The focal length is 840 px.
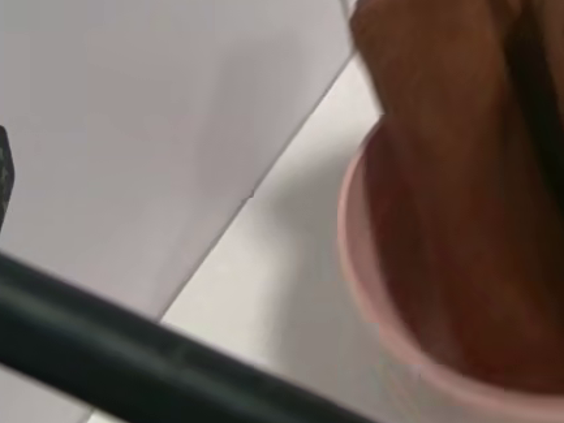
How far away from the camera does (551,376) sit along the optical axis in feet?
0.881

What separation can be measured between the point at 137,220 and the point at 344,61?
163 millimetres

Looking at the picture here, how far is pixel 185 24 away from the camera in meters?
0.334

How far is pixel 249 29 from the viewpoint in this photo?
1.219ft

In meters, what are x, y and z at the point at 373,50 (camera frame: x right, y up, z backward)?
(0.030, 0.053, -0.274)

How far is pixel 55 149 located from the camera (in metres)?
0.302

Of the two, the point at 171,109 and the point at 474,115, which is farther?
the point at 171,109

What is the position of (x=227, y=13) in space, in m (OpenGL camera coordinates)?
(-0.024, 0.085, -0.355)

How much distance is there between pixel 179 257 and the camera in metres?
0.391

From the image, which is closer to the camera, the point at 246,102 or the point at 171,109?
the point at 171,109

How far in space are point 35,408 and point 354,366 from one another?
0.133 meters

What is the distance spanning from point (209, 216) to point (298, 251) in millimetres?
45

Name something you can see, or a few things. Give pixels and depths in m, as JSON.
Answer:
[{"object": "bowl", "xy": [463, 395], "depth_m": 0.266}, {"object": "towel", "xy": [502, 181], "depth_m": 0.263}]

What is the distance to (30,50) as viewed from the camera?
275 mm

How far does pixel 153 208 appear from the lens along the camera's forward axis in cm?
36.2

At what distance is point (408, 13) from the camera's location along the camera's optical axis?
0.262 metres

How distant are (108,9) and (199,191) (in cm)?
11.0
